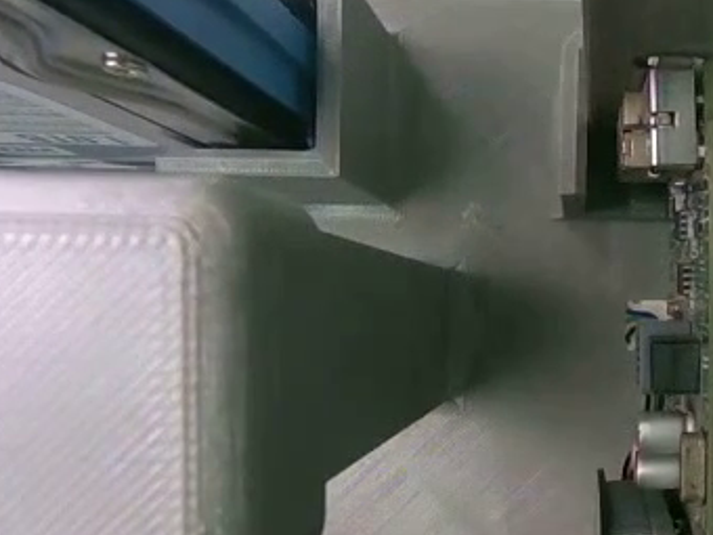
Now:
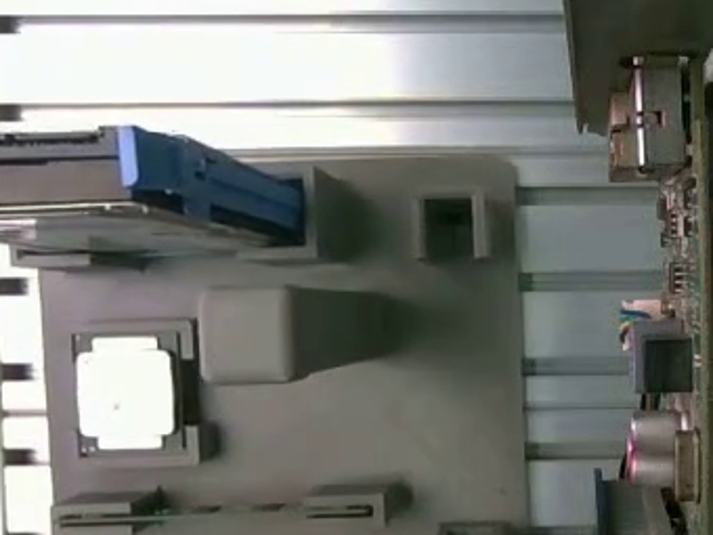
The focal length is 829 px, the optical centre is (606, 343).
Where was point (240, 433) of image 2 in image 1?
hidden
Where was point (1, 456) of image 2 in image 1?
out of view
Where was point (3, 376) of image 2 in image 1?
out of view
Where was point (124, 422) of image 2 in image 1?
out of view
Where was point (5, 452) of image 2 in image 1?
out of view
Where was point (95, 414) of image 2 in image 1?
out of view
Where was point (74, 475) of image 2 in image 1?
out of view
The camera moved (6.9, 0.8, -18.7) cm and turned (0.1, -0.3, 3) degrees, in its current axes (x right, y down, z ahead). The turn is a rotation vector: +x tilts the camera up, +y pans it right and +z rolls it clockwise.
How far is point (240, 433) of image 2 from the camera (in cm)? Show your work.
In image 1: hidden, so can't triangulate
Depth ≈ 37.9 cm
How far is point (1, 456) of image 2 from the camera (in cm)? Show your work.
In image 1: out of view, so can't triangulate
Depth ≈ 38.3 cm
